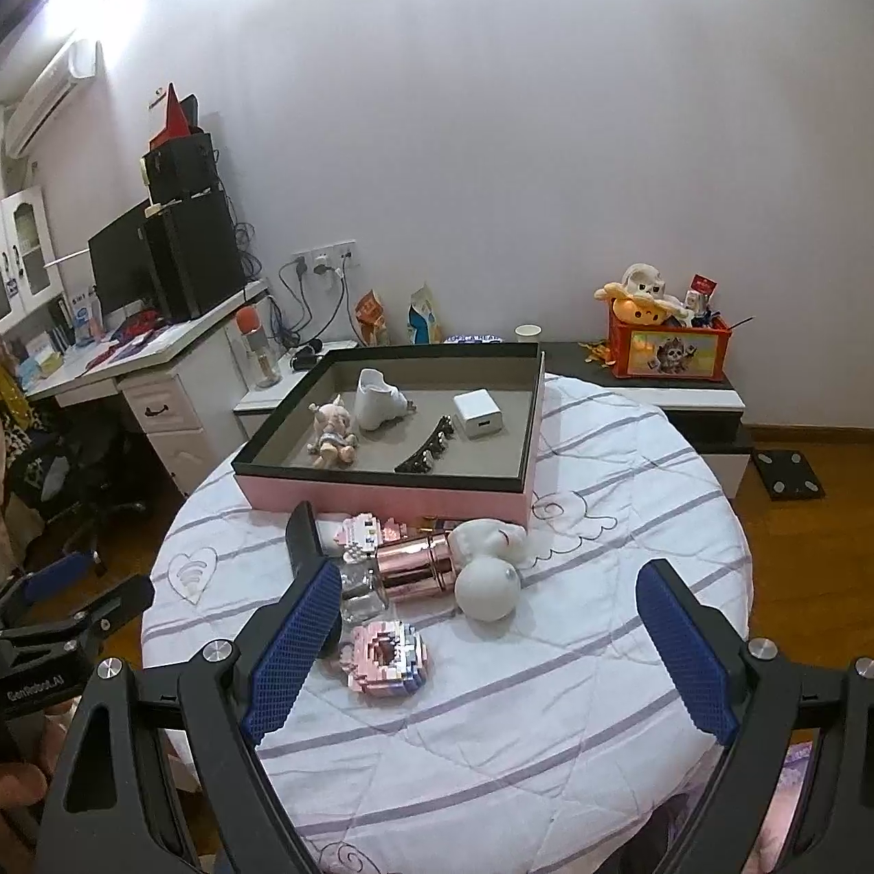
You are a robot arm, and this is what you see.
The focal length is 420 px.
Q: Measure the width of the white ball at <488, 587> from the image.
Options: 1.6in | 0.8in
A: 1.6in
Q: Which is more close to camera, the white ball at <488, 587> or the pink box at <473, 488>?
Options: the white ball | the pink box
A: the white ball
